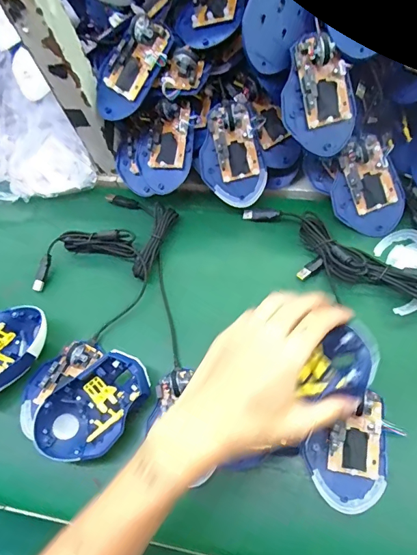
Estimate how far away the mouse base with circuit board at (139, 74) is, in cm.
43.1
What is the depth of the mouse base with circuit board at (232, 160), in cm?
46.7
